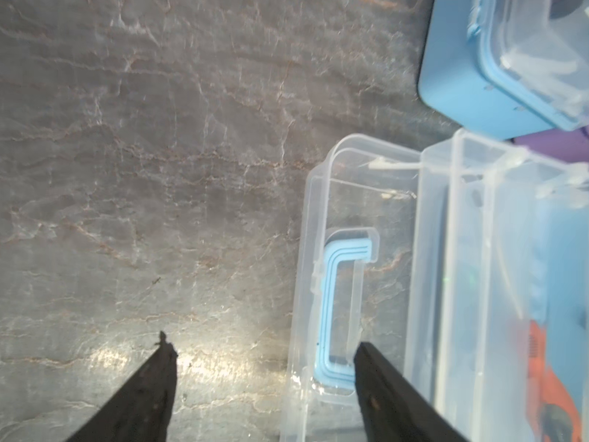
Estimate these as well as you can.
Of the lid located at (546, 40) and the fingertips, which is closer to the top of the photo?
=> The lid located at (546, 40) is nearer the top of the photo than the fingertips.
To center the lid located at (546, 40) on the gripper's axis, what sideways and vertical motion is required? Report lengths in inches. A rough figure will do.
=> It's 9 in to the right and 5 in up.
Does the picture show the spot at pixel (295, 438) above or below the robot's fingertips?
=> In the picture, the spot at pixel (295, 438) is below the robot's fingertips.
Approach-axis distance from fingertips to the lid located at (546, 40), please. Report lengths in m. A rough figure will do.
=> Roughly 0.17 m ahead of the tips.
